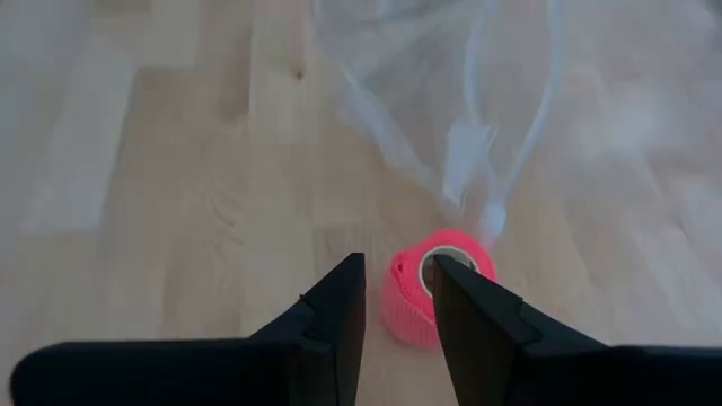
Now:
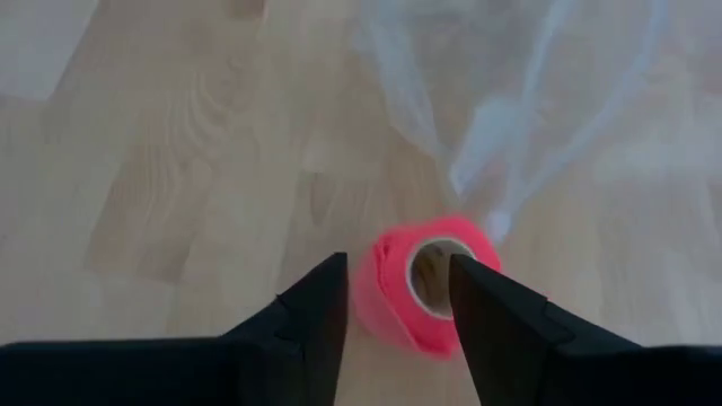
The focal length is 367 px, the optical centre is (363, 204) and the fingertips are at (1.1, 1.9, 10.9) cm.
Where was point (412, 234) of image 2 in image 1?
[417, 250]
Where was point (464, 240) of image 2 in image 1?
[459, 246]
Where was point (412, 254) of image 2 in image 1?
[420, 265]
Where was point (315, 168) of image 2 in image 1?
[323, 223]
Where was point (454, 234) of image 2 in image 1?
[450, 242]
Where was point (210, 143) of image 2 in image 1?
[233, 226]
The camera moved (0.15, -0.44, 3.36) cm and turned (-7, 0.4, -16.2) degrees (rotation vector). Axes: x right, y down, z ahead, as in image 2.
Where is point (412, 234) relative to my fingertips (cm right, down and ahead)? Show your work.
Same point in image 1: (417, 250)
Lens distortion: small
Without the rotation = (417, 250) rotated by (7, -0.4, 16.2) degrees = (405, 218)
Shift in y = 218 - 234 = -16 px
Pixels from centre = 218 - 204 = 14 px
Depth = (focal length * move down - pixels from centre * move ahead) / shift = (367 * (-0.44) - 14 * 3.36) / (-16) = (-161.48 - 47.04) / (-16) = -208.52 / (-16) = 13.0 cm
Right of the camera = (x - centre x) * depth / focal length = (412 - 363) * 13.0 / 367 = 1.7 cm
Down from the camera = (y - centre y) * depth / focal length = (234 - 204) * 13.0 / 367 = 1.1 cm
Offset = (right, down, depth) - fingertips = (1.7, 1.1, 13.0) - (1.1, 1.9, 10.9) = (0.6, -0.8, 2.1) cm
Between the fingers? no
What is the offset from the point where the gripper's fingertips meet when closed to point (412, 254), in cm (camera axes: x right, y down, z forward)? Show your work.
Same point in image 1: (420, 265)
Lens distortion: small
Without the rotation = (420, 265) rotated by (7, -0.4, 16.2) degrees = (404, 233)
Shift in y = 233 - 254 = -21 px
Pixels from centre = 233 - 204 = 29 px
Depth = (focal length * move down - pixels from centre * move ahead) / shift = (367 * (-0.44) - 29 * 3.36) / (-21) = (-161.48 - 97.44) / (-21) = -258.92 / (-21) = 12.3 cm
Right of the camera = (x - centre x) * depth / focal length = (412 - 363) * 12.3 / 367 = 1.6 cm
Down from the camera = (y - centre y) * depth / focal length = (254 - 204) * 12.3 / 367 = 1.7 cm
Offset = (right, down, depth) - fingertips = (1.6, 1.7, 12.3) - (1.1, 1.9, 10.9) = (0.5, -0.2, 1.4) cm
Between the fingers? maybe
